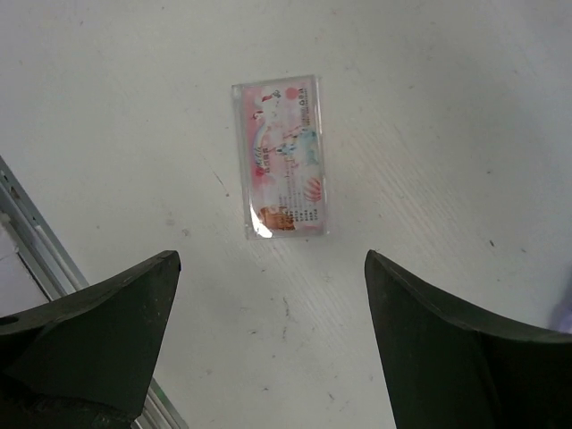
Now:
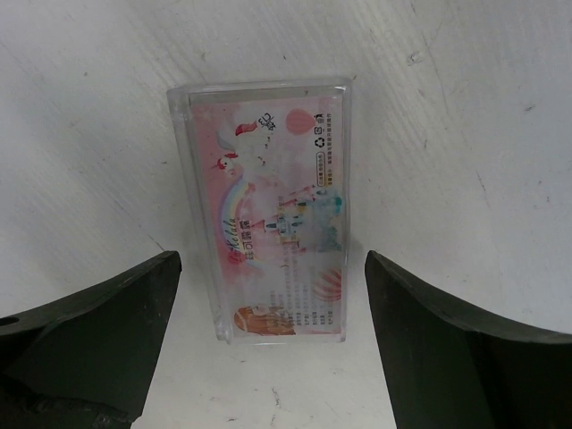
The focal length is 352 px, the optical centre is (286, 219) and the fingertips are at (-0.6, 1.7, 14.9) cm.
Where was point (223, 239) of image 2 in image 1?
[254, 160]
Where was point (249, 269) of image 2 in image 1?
[267, 179]
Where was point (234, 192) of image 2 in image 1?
[260, 131]
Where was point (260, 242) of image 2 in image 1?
[273, 161]
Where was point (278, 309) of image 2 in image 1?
[283, 208]
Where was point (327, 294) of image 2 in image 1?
[312, 196]
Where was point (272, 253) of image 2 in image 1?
[280, 168]
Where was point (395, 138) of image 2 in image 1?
[345, 108]
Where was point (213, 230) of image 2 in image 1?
[248, 155]
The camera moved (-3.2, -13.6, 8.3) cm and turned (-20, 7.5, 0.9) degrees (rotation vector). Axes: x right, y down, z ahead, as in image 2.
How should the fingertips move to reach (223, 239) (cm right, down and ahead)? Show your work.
In image 1: (254, 160)
Lens distortion: small
Without the rotation = (254, 160) rotated by (20, -7.5, -0.9) degrees = (196, 17)
Shift in y = 17 − 239 = -222 px
Pixels from centre = 17 − 219 = -202 px
Depth = (focal length × move down − pixels from centre × move ahead) ÷ shift = (352 × (-13.6) − (-202) × 8.3) ÷ (-222) = (-4787.2 − (-1676.6)) ÷ (-222) = -3110.6 ÷ (-222) = 14.0 cm
Right of the camera = (x − centre x) × depth ÷ focal length = (223 − 286) × 14.0 ÷ 352 = -2.5 cm
Down from the camera = (y − centre y) × depth ÷ focal length = (239 − 219) × 14.0 ÷ 352 = 0.8 cm
From the fingertips = (right, down, depth) − fingertips = (-2.5, 0.8, 14.0) − (-0.6, 1.7, 14.9) = (-1.9, -0.9, -0.9) cm
Would the fingertips close on that exact spot? maybe
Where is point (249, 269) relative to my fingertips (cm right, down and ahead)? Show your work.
In image 1: (267, 179)
Lens distortion: small
Without the rotation = (267, 179) rotated by (20, -7.5, -0.9) degrees = (213, 42)
Shift in y = 42 − 269 = -227 px
Pixels from centre = 42 − 219 = -177 px
Depth = (focal length × move down − pixels from centre × move ahead) ÷ shift = (352 × (-13.6) − (-177) × 8.3) ÷ (-227) = (-4787.2 − (-1469.1)) ÷ (-227) = -3318.1 ÷ (-227) = 14.6 cm
Right of the camera = (x − centre x) × depth ÷ focal length = (249 − 286) × 14.6 ÷ 352 = -1.5 cm
Down from the camera = (y − centre y) × depth ÷ focal length = (269 − 219) × 14.6 ÷ 352 = 2.1 cm
From the fingertips = (right, down, depth) − fingertips = (-1.5, 2.1, 14.6) − (-0.6, 1.7, 14.9) = (-0.9, 0.4, -0.3) cm
Would the fingertips close on that exact spot? yes
